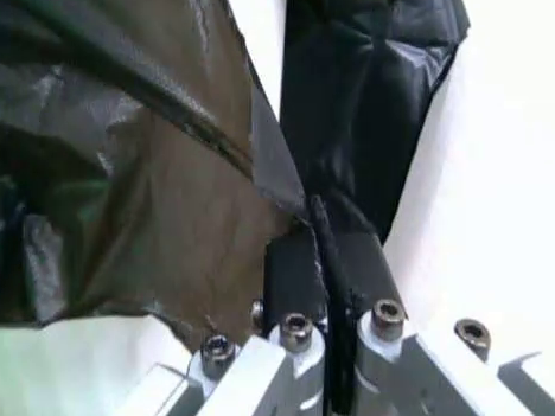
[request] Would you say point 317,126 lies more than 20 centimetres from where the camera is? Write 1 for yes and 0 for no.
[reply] 1
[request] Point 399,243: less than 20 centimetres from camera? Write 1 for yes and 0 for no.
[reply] 0
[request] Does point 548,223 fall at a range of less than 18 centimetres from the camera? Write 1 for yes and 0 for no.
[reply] 0
